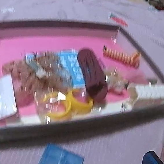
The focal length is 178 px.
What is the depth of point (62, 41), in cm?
34.0
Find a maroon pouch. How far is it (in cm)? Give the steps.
Location: (93, 74)
Edges: (83, 78), (104, 72)
Size in pixels = sqrt((104 - 83)**2 + (78 - 72)**2) = 22 px
Real size ~ 3.4 cm
Distance from the camera = focal length * real size / size in pixels = 178 * 3.4 / 22 = 27.5 cm
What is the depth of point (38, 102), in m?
0.213
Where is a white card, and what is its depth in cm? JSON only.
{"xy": [1, 100], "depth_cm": 21.1}
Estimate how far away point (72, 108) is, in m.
0.222
